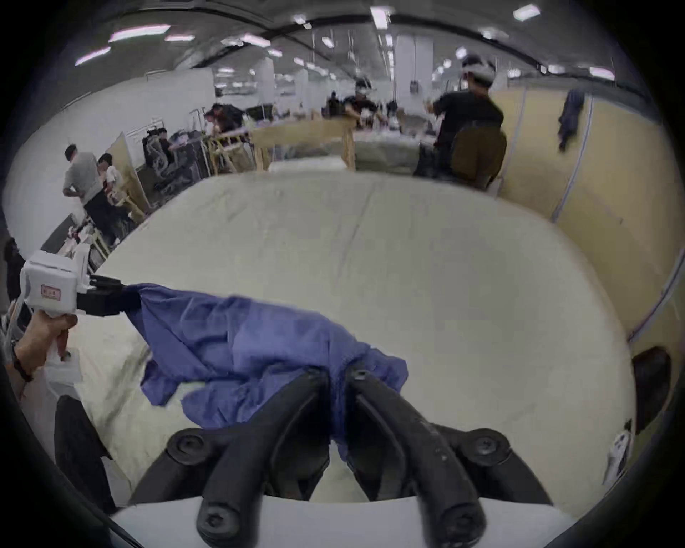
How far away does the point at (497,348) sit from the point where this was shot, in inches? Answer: Maybe 10.3 inches.
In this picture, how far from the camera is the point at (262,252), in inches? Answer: Roughly 17.3 inches.
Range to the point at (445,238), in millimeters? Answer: 479 millimeters, roughly.
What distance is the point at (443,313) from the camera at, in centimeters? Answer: The point at (443,313) sits about 32.1 centimeters away.
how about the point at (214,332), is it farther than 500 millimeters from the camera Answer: no
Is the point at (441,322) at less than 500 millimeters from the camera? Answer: yes
